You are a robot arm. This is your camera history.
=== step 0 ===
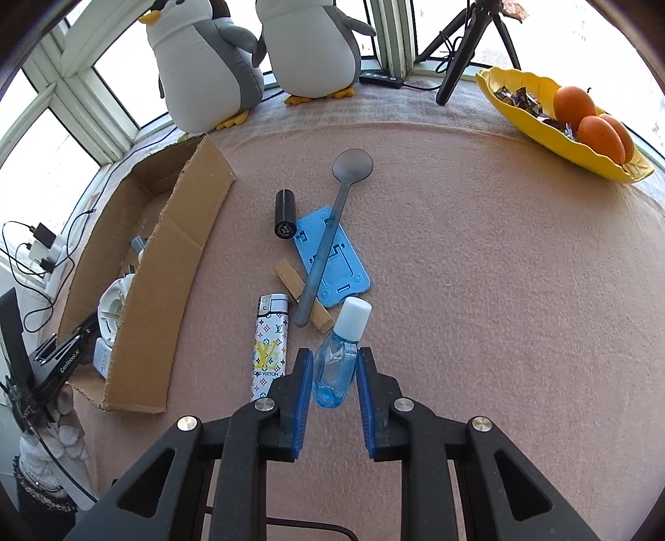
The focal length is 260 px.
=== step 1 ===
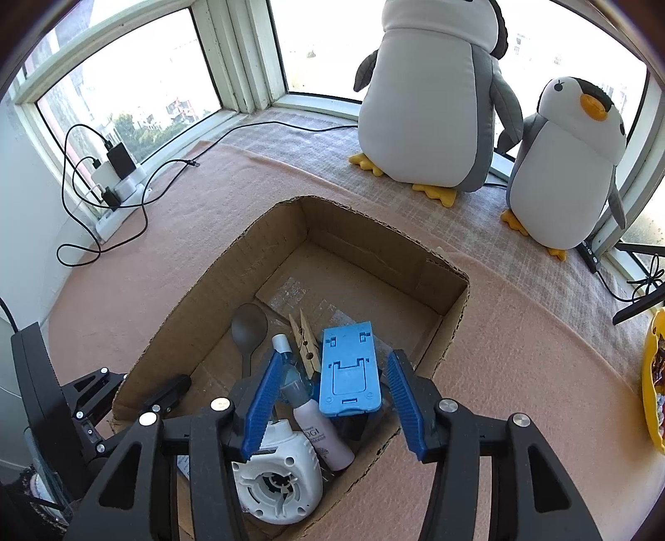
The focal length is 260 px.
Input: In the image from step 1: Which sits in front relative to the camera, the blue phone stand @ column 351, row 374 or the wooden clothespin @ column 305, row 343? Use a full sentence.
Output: Between the blue phone stand @ column 351, row 374 and the wooden clothespin @ column 305, row 343, the one that comes first in depth is the blue phone stand.
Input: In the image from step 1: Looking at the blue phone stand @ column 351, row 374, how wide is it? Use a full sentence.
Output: The physical width of the blue phone stand @ column 351, row 374 comes out to 1.5 inches.
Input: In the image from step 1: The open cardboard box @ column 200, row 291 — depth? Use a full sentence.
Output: The range from the camera to the open cardboard box @ column 200, row 291 is 7.2 inches.
